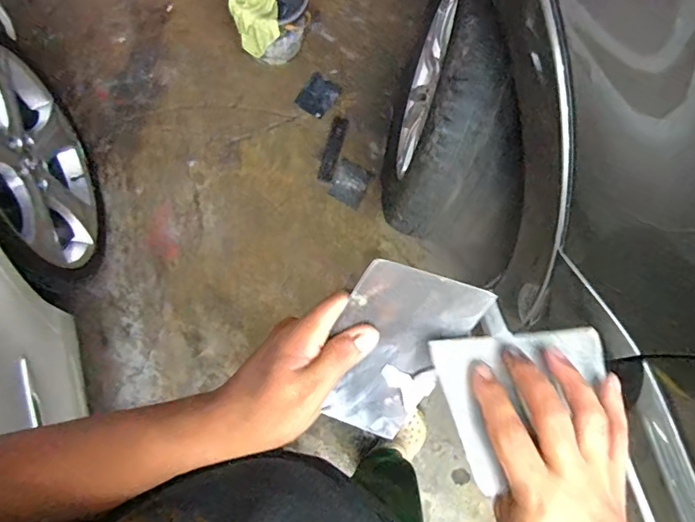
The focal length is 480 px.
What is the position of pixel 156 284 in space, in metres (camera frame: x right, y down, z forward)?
(-0.599, 0.074, 1.494)

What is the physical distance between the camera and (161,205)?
1.52 metres

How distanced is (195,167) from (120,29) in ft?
1.94

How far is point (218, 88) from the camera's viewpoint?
63.30 inches

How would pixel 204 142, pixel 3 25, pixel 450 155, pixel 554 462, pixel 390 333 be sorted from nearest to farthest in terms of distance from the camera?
1. pixel 554 462
2. pixel 390 333
3. pixel 450 155
4. pixel 3 25
5. pixel 204 142

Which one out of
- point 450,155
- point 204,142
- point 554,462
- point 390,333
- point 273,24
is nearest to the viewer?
point 554,462

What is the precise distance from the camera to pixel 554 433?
293mm

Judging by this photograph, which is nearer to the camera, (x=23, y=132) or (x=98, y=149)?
(x=23, y=132)

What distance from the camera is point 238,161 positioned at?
158.3 centimetres

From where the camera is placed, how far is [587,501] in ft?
0.96

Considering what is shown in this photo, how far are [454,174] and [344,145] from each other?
693 millimetres

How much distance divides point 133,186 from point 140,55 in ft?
1.67

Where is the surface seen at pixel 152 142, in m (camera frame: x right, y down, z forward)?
(-0.638, -0.386, 1.561)

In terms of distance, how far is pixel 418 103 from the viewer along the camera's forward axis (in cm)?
139.8

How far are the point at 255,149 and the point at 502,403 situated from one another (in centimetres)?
143.3

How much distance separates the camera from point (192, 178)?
153.5cm

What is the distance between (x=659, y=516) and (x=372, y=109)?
132.4 cm

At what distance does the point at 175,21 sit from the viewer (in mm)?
1682

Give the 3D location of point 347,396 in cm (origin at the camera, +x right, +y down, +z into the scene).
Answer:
(0.0, 10.0, 35.5)

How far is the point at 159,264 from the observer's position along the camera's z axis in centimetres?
150.0

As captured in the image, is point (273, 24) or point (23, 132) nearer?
point (23, 132)

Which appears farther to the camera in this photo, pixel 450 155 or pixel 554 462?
pixel 450 155

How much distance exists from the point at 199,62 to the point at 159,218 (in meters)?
0.55
